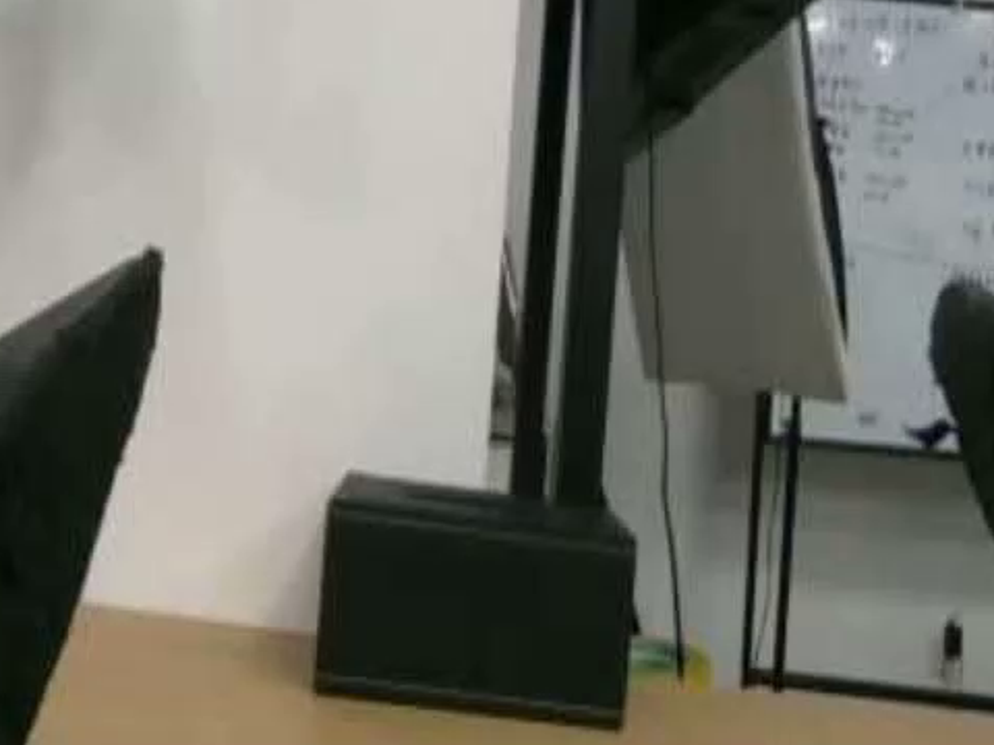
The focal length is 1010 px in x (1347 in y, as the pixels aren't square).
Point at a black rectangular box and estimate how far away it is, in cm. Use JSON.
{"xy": [469, 599], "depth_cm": 63.9}
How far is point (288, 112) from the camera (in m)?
0.78
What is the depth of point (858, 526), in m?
2.96
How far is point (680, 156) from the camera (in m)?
1.91
